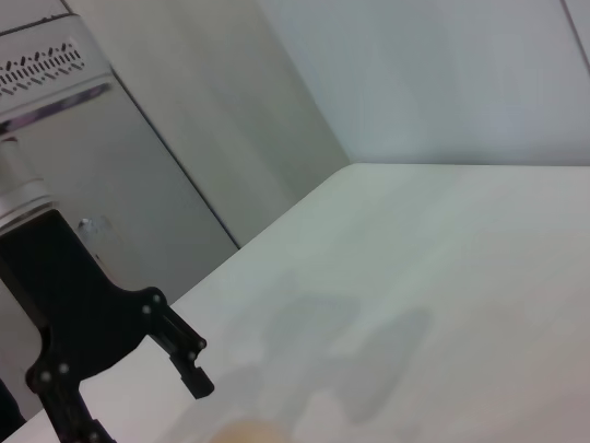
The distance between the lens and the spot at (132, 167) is 1221mm.
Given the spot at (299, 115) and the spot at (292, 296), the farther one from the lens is the spot at (299, 115).
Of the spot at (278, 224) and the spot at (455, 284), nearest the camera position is the spot at (455, 284).
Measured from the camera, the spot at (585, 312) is 408mm away.
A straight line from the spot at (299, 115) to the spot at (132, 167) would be 421mm long.
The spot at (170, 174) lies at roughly 1250mm from the camera.
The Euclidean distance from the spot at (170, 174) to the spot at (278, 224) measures 483mm.
